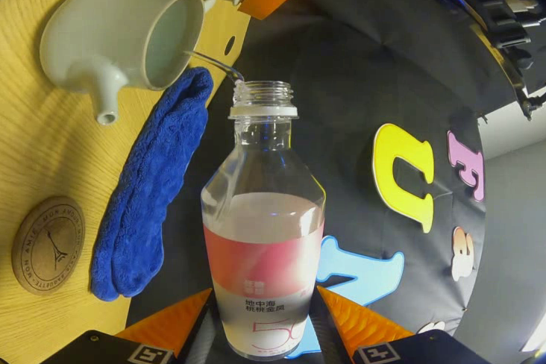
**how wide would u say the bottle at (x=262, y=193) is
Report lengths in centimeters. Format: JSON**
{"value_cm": 5.0}

